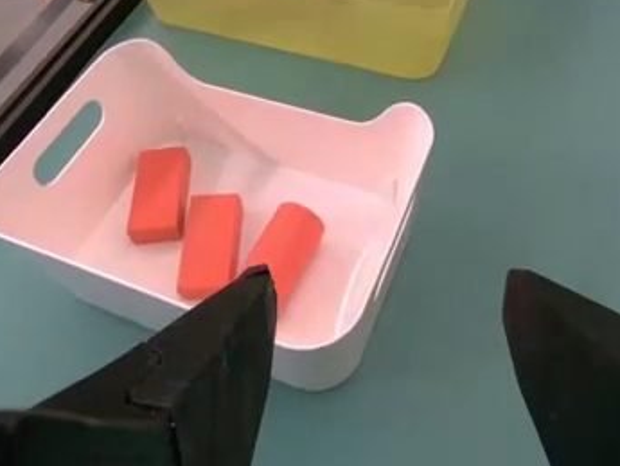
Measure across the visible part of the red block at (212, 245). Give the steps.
Actual size ≈ 3.1 cm
Opposite edges: (184, 242), (237, 249)
Apparent size = √((237 - 184)² + (249 - 242)²) = 53 px
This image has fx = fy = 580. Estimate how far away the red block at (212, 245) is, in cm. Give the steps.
Distance from the camera = focal length × actual size / apparent size = 580 × 3.1 / 53 = 33.9 cm
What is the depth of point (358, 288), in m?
0.321
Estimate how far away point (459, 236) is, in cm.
34.1
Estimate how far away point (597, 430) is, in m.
0.075
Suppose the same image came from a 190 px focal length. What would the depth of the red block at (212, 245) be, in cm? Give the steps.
Distance from the camera = focal length × actual size / apparent size = 190 × 3.1 / 53 = 11.1 cm
